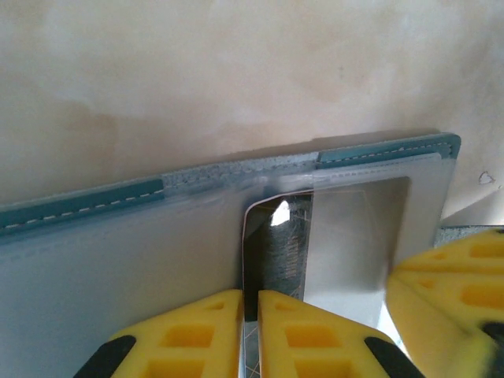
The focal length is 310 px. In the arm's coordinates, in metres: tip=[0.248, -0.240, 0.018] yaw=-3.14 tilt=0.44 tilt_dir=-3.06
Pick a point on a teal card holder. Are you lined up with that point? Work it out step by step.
Teal card holder: pixel (101, 268)
Where the gripper would land: (249, 304)
Offset right in the image ≈ -0.037 m
Offset up in the image ≈ 0.024 m
Image right, in the arm's axes = (cos(yaw), sin(yaw)) = (cos(-3.14), sin(-3.14)) = (-1.000, -0.002)
Image up, in the arm's axes = (-sin(yaw), cos(yaw)) = (0.002, -1.000)
Move = offset right × image right + offset up × image up = -0.037 × (-1.000, -0.002) + 0.024 × (0.002, -1.000) = (0.037, -0.024) m
New position = tip + move = (0.248, -0.240) + (0.037, -0.024) = (0.285, -0.264) m
Distance to move = √(0.037² + (-0.024)²) = 0.044 m
Lined up (within 0.02 m)? 0.044 ≥ 0.02, so no
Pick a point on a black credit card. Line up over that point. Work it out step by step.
Black credit card: pixel (276, 252)
Where the gripper would land: (249, 304)
Offset right in the image ≈ 0.009 m
Offset up in the image ≈ 0.017 m
Image right, in the arm's axes = (cos(yaw), sin(yaw)) = (cos(-3.14), sin(-3.14)) = (-1.000, -0.002)
Image up, in the arm's axes = (-sin(yaw), cos(yaw)) = (0.002, -1.000)
Move = offset right × image right + offset up × image up = 0.009 × (-1.000, -0.002) + 0.017 × (0.002, -1.000) = (-0.009, -0.017) m
New position = tip + move = (0.248, -0.240) + (-0.009, -0.017) = (0.239, -0.257) m
Distance to move = √((-0.009)² + (-0.017)²) = 0.019 m
Lined up already (within 0.02 m)? 0.019 < 0.02, so yes
